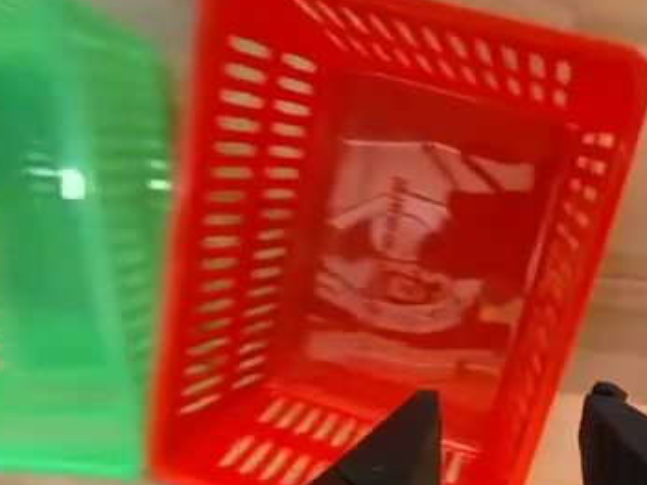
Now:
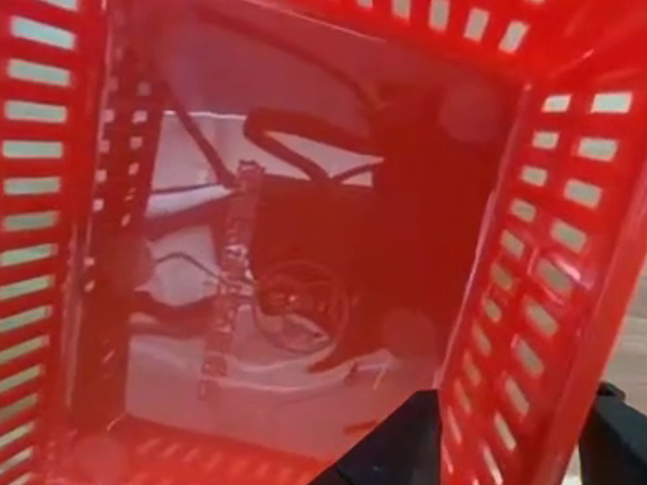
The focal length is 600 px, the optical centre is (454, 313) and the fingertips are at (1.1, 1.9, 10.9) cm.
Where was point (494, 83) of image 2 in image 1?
[555, 123]
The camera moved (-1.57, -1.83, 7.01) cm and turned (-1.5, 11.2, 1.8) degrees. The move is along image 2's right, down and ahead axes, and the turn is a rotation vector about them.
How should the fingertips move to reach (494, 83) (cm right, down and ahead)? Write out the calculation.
In image 1: (555, 123)
Lens distortion: small
Corrected for the turn = (555, 123) rotated by (1.5, -11.2, -1.8) degrees = (431, 107)
Shift in x = 431 − 494 = -63 px
Pixels from centre = 431 − 454 = -23 px
Depth = (focal length × move right − pixels from centre × move ahead) / shift = (600 × (-1.57) − (-23) × 7.01) / (-63) = (-942 − (-161.23)) / (-63) = -780.77 / (-63) = 12.4 cm
Right of the camera = (x − centre x) × depth / focal length = (494 − 454) × 12.4 / 600 = 0.8 cm
Down from the camera = (y − centre y) × depth / focal length = (83 − 313) × 12.4 / 600 = -4.8 cm
From the fingertips = (right, down, depth) − fingertips = (0.8, -4.8, 12.4) − (1.1, 1.9, 10.9) = (-0.3, -6.7, 1.5) cm
Between the fingers? no
